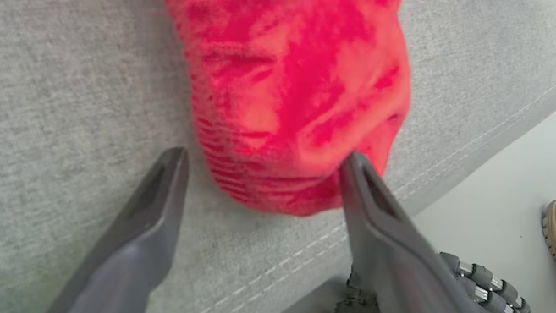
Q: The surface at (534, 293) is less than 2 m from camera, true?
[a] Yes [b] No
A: a
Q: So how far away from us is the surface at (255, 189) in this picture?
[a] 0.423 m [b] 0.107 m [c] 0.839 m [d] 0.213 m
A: b
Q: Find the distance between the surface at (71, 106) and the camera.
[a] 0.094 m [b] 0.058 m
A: a
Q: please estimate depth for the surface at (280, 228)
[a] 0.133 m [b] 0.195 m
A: a
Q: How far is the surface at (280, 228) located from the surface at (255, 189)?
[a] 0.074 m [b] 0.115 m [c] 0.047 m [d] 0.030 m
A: d
